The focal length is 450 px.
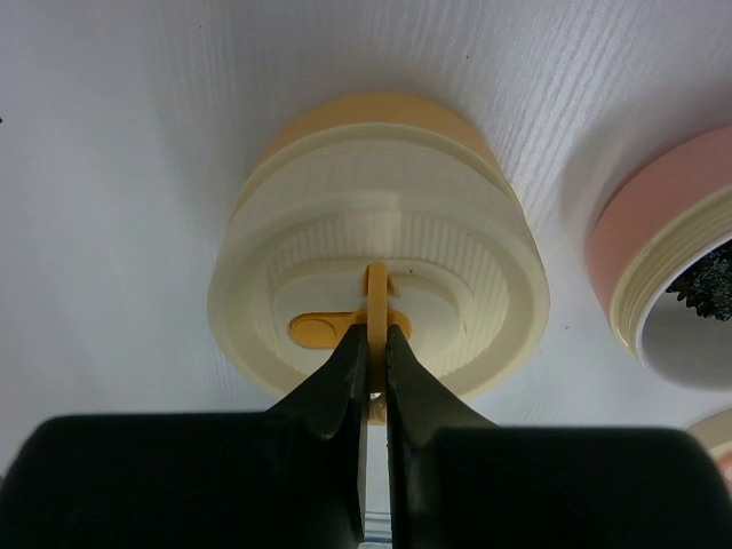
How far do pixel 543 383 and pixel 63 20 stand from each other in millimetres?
310

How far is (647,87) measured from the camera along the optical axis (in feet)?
0.555

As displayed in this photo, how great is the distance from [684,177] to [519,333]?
0.089 m

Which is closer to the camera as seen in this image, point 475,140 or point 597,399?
point 475,140

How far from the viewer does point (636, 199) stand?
182 millimetres

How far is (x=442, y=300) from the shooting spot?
5.62 inches

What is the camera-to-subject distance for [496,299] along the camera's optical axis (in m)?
0.148

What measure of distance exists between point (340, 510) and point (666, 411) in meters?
0.336

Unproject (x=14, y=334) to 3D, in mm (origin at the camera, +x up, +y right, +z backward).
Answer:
(-37, -220, -272)

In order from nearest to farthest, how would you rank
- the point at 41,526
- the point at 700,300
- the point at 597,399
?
the point at 41,526, the point at 700,300, the point at 597,399

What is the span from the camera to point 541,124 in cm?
17.9

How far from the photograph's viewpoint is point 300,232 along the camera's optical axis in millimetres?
129

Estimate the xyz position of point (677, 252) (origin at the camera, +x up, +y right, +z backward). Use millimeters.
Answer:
(8, 110, -160)

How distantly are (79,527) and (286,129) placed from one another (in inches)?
6.37

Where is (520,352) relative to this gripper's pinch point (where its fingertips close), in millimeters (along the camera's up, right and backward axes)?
(-8, 52, -9)

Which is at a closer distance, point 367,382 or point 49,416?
point 367,382

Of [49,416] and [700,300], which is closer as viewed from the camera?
[700,300]

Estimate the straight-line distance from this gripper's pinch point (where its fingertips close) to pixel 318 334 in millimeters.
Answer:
19

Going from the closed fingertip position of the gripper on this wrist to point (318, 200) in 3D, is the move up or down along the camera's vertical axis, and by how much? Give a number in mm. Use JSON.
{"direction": "up", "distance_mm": 39}

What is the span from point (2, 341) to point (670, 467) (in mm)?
353

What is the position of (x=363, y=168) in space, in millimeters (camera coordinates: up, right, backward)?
(30, -2, -124)

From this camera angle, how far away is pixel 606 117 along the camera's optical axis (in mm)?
177

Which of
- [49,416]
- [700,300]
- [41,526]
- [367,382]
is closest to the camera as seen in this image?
[41,526]

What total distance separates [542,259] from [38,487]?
22.4 centimetres

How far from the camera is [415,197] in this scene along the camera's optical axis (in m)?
0.119

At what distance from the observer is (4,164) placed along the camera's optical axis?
0.195 metres

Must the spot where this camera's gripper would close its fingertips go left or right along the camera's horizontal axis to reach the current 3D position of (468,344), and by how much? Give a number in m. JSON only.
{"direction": "right", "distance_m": 0.034}
